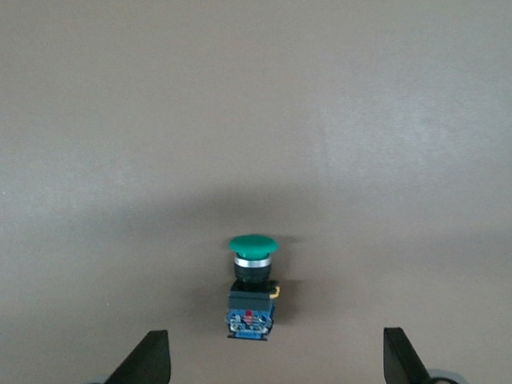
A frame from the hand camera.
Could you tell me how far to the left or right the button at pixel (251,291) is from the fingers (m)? left by 0.026 m
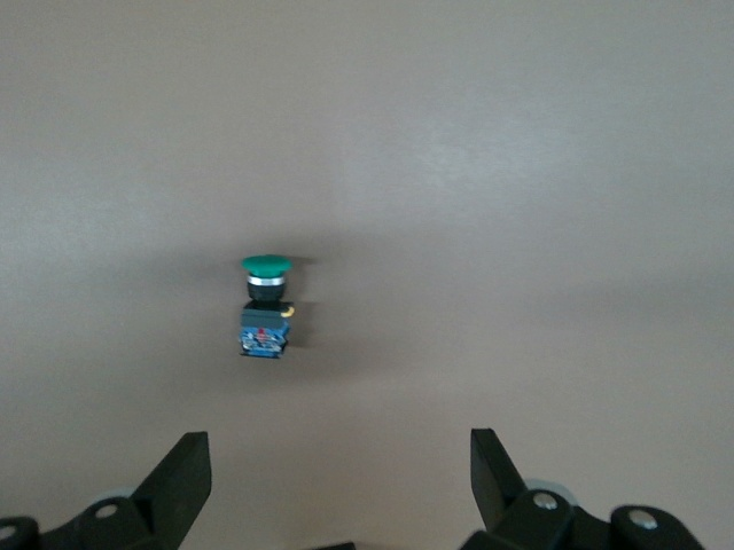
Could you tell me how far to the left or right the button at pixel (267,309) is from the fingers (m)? left by 0.067 m
